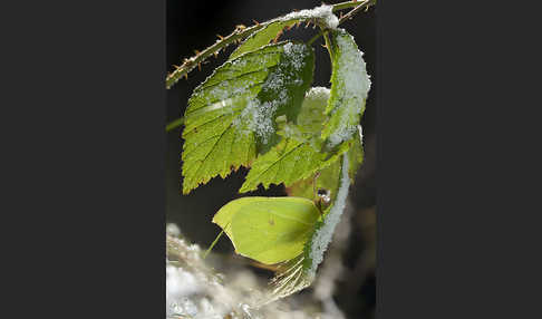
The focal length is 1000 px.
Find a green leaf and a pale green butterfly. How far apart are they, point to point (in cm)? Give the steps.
Green leaf: at (242, 109), depth ≈ 29.6 cm
Pale green butterfly: at (269, 226), depth ≈ 31.2 cm
Difference in the image plane ≈ 3.7 cm
Depth difference = 31.2 − 29.6 = 1.6 cm
Straight-line distance = √(difference in the image plane² + depth difference²) = √(3.7² + 1.6²) = 4.0 cm
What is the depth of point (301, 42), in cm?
29.8
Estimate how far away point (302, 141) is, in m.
0.297
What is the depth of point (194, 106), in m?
0.302
